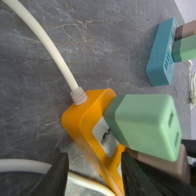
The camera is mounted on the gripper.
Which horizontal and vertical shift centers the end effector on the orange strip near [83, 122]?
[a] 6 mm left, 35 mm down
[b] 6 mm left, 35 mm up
b
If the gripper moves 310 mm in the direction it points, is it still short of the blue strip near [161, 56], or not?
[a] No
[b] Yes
a
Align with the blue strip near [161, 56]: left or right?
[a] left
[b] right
b
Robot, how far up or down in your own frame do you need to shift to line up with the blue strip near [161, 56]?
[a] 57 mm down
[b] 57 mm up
b
